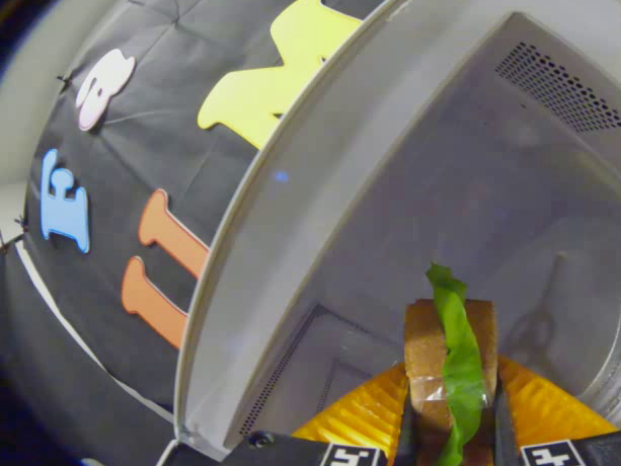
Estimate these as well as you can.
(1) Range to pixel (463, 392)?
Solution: Around 8.4 cm.
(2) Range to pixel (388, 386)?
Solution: Around 10.6 cm.
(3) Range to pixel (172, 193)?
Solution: Around 58.2 cm.
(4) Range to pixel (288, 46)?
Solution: Around 52.4 cm.
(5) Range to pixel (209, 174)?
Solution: Around 55.9 cm.
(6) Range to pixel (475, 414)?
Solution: Around 7.9 cm.
